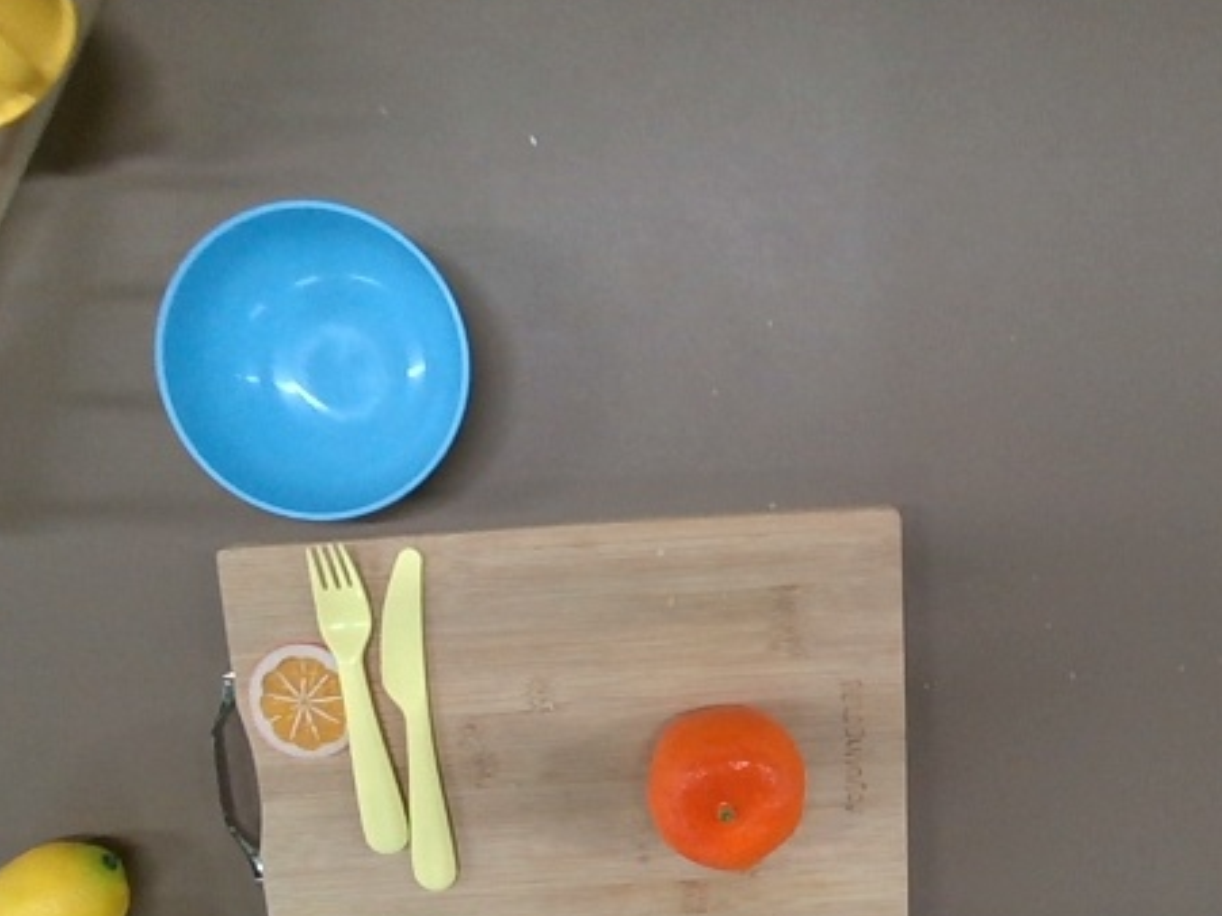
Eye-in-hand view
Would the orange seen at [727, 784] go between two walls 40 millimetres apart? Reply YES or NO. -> NO
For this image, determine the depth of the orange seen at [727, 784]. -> 0.465 metres
